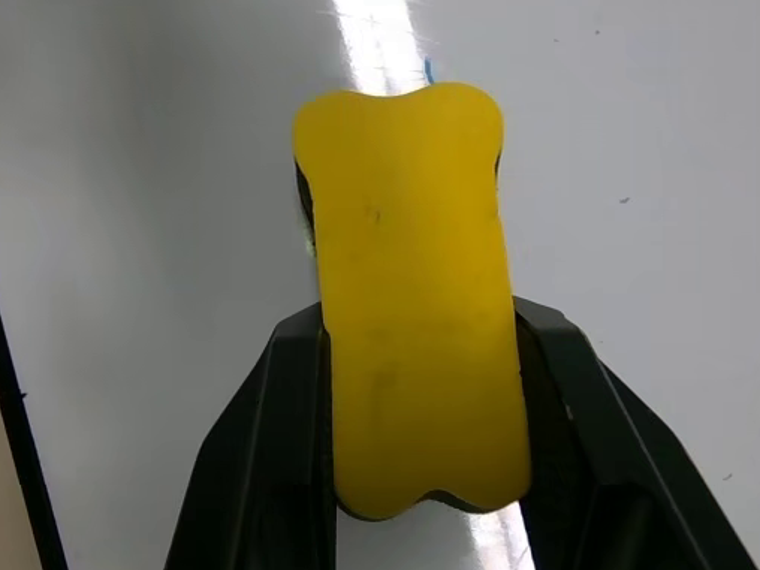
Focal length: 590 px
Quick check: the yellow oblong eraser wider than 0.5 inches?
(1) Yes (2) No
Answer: 1
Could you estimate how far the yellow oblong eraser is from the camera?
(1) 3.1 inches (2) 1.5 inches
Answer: 1
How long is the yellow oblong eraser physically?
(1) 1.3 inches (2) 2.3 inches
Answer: 2
